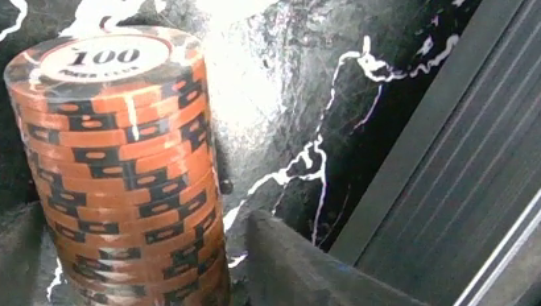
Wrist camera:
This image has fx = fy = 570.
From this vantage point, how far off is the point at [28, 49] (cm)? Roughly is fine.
Maybe 12 cm.

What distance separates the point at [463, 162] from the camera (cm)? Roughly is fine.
It's about 14 cm away.

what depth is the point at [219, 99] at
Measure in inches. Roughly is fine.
It's 6 in away.

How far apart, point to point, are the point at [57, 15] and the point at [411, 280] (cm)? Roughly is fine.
It comes to 10 cm.

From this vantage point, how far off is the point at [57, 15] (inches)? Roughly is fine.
It's 5 in away.

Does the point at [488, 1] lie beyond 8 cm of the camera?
Yes.

